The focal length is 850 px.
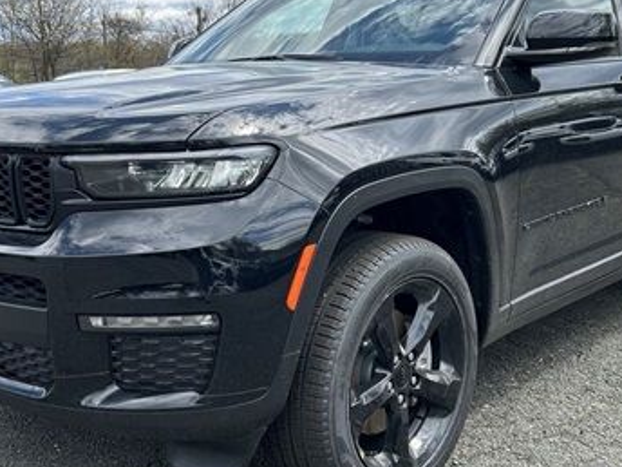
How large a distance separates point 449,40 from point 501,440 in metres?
1.46

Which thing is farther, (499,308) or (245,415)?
(499,308)

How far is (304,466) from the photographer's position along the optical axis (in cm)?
239

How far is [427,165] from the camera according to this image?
2.58m

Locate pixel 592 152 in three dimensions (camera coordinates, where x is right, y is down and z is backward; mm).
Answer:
(1104, -317, -3397)

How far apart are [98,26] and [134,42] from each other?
2.07m

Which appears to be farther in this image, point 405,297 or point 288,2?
point 288,2

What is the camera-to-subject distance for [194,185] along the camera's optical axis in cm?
212

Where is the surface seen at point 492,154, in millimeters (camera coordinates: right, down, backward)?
(601, -262, -2850)

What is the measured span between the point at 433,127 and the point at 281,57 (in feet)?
3.09

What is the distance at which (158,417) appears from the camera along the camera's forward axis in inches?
85.0

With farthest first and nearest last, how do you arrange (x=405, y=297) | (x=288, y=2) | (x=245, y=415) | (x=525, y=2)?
(x=288, y=2), (x=525, y=2), (x=405, y=297), (x=245, y=415)

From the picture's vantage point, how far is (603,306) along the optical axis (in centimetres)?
486

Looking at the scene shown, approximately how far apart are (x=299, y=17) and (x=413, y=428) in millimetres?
1818

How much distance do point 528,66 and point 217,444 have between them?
1736 mm

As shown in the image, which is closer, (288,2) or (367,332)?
(367,332)

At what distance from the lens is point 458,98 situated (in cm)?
277

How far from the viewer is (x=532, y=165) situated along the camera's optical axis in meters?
3.05

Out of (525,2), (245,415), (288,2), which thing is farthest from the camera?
(288,2)

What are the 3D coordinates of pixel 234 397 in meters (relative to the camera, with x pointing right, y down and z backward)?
(-0.20, 0.42, -2.18)

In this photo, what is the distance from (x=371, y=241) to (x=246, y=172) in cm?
54

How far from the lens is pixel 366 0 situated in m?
3.45

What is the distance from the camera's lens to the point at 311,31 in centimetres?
347
